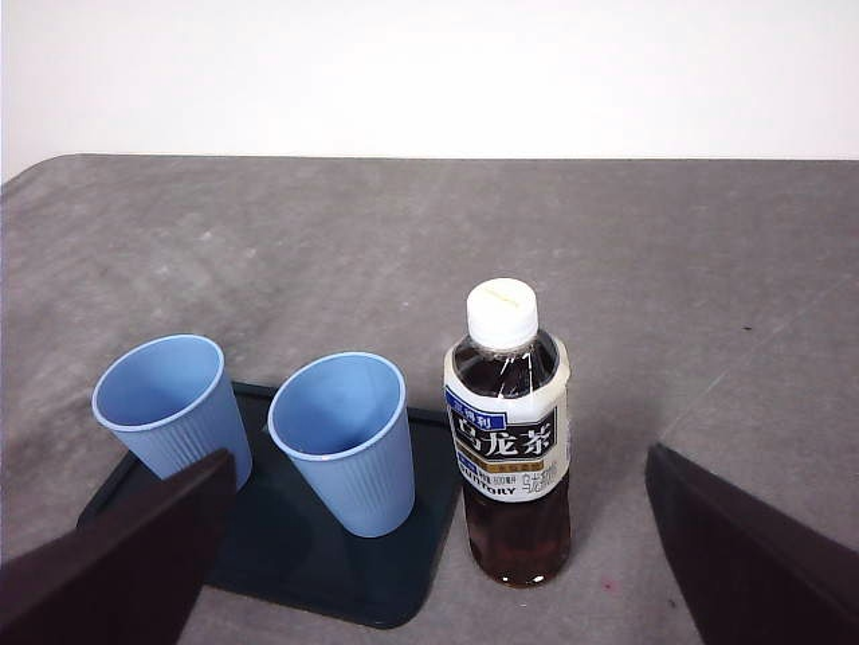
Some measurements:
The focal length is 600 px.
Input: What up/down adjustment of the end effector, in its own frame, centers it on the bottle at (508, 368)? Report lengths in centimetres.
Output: down 4.5 cm
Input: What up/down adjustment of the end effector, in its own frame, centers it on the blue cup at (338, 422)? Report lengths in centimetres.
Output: down 14.2 cm
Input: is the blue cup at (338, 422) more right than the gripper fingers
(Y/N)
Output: N
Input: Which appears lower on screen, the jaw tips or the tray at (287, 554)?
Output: the tray at (287, 554)
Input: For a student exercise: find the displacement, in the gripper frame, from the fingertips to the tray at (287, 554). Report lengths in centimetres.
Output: left 10.3 cm, down 22.2 cm and forward 21.9 cm
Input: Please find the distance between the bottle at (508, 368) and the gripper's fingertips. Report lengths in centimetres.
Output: 14.9 cm
